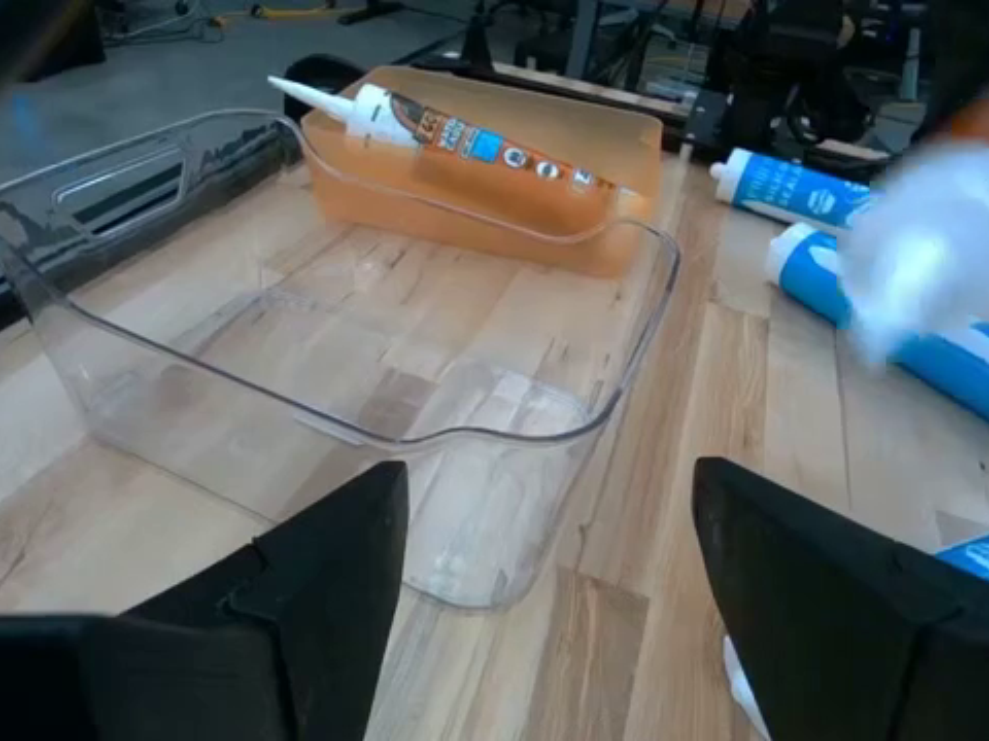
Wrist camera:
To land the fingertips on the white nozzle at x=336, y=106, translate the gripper 12.6 centimeters left, 7.7 centimeters up and 41.9 centimeters forward.
